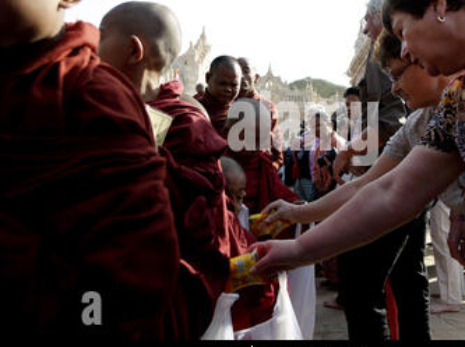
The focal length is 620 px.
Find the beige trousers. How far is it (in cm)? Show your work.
Position in the image: (444, 258)
Endpoints: (436, 202), (454, 303)
Size in pixels = √((454 − 436)² + (303 − 202)²) = 103 px
Actual size ≈ 52.5 cm
Depth = focal length × actual size / size in pixels = 620 × 52.5 / 103 = 316.0 cm
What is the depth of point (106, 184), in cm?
94.2
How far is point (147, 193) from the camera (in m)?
0.965
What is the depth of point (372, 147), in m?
2.366
